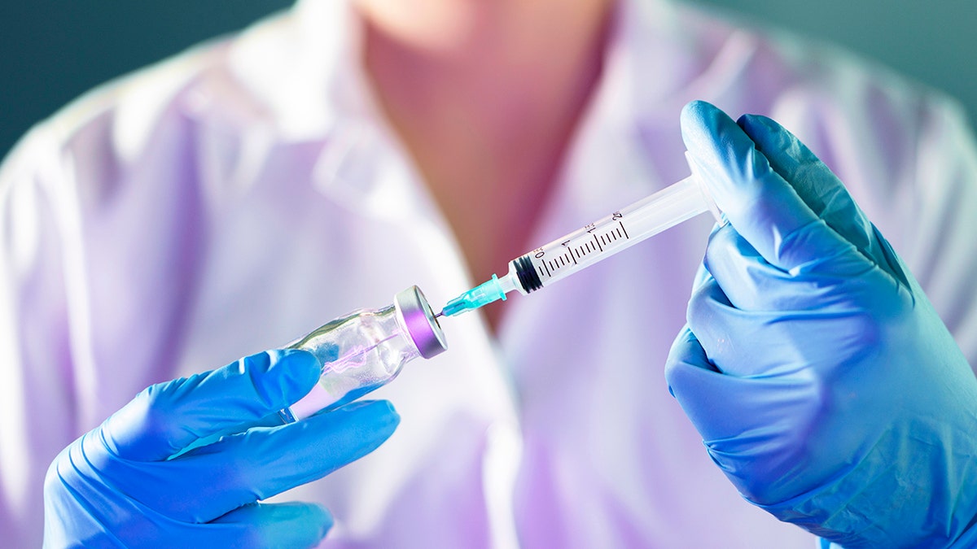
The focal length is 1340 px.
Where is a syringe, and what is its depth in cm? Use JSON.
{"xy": [590, 243], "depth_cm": 37.9}
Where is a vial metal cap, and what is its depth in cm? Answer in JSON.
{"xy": [420, 322], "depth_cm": 35.7}
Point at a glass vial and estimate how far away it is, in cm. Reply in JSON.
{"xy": [366, 350], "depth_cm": 37.0}
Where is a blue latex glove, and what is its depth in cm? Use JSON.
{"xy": [208, 476], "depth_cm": 36.1}
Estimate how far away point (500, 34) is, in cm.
49.8
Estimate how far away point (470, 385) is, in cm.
45.6
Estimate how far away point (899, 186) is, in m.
0.487
